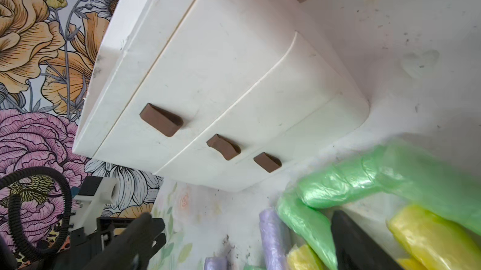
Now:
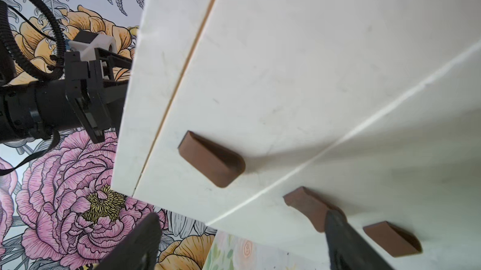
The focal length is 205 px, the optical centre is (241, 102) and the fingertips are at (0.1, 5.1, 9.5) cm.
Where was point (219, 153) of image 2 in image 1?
[168, 115]
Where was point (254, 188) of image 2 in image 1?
[188, 138]
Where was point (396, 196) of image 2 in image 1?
[265, 134]
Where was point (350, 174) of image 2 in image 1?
[240, 124]
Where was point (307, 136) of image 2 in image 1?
[216, 104]
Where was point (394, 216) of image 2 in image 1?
[268, 146]
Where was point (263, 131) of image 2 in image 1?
[193, 102]
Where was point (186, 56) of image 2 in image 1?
[151, 64]
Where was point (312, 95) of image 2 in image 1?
[218, 84]
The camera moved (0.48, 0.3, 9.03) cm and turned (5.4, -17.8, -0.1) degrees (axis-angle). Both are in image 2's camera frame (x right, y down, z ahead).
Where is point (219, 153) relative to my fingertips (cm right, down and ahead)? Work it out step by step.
Same point in image 1: (168, 115)
Lens distortion: small, but non-square pixels can throw off triangulation
Estimated depth ≈ 11.5 cm
Right of the camera ≈ -1.2 cm
Down from the camera ≈ 2.6 cm
From the fingertips = (right, down, depth) − fingertips = (-1.2, 2.6, 11.5) − (0.1, 5.1, 9.5) = (-1.3, -2.5, 2.0) cm
If I closed now, would that point be between the fingertips? no
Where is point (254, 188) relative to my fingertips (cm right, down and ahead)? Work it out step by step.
Same point in image 1: (188, 138)
Lens distortion: small
Corrected for the turn = (188, 138) rotated by (-5.4, 17.8, 0.1) degrees = (252, 157)
Parallax in y = 157 − 188 = -31 px
Pixels from centre = 157 − 102 = 55 px
Depth = (focal length × move down − pixels from centre × move ahead) / parallax = (205 × 0.3 − 55 × 9.03) / (-31) = (61.5 − 496.65) / (-31) = -435.15 / (-31) = 14.0 cm
Right of the camera ≈ 0.9 cm
Down from the camera ≈ 5.5 cm
From the fingertips = (right, down, depth) − fingertips = (0.9, 5.5, 14.0) − (0.1, 5.1, 9.5) = (0.8, 0.4, 4.5) cm
If I closed now, would that point be between the fingertips? no
